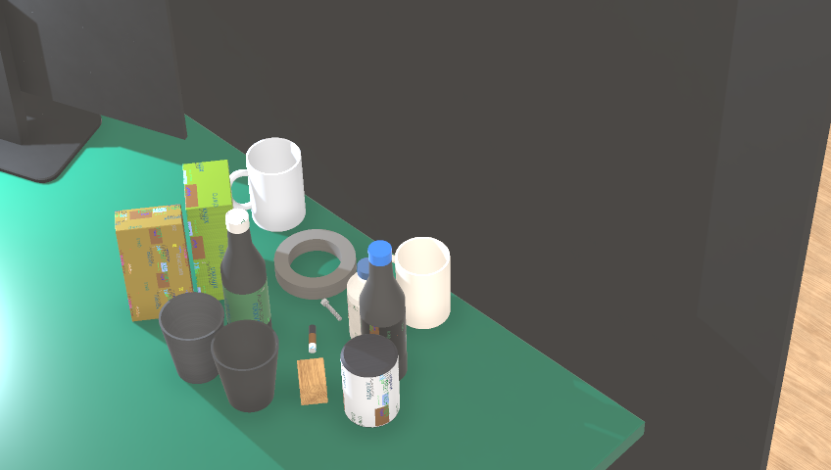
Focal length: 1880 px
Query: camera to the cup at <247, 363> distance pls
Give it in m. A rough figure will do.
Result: 2.5 metres.
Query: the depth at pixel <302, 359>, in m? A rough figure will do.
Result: 2.6 metres.
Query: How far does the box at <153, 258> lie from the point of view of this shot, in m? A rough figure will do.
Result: 2.5 metres.
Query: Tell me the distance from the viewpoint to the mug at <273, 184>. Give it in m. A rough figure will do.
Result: 2.7 metres.
